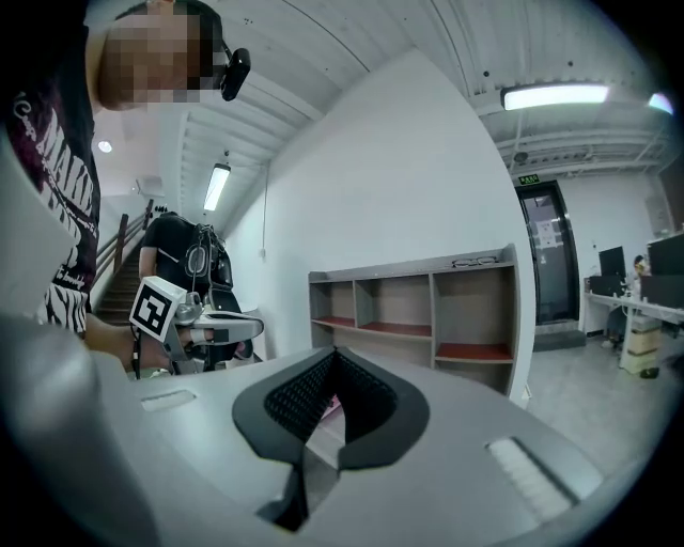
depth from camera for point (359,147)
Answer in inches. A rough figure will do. 32 inches
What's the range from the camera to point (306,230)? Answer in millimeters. 1136 millimeters
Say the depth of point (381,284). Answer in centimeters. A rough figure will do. 73 centimeters
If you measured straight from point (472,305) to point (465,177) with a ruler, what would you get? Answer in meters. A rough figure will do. 0.48 meters
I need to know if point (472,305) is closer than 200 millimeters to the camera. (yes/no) no
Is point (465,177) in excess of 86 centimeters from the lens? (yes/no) no
